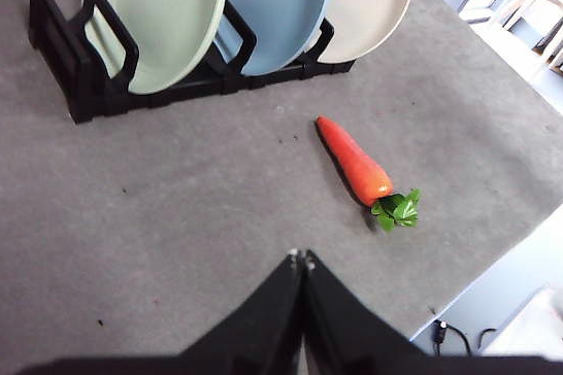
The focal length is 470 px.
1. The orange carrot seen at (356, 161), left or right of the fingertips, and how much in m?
right 0.064
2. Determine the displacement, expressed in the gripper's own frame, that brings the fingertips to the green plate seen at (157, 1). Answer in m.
left 0.146, up 0.067 and forward 0.391
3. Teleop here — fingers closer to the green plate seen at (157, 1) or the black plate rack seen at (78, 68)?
black plate rack
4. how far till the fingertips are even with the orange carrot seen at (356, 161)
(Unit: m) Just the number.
0.402
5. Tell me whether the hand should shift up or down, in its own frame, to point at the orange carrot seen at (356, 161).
down
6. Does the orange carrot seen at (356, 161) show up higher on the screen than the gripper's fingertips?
yes
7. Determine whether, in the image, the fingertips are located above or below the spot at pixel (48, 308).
above
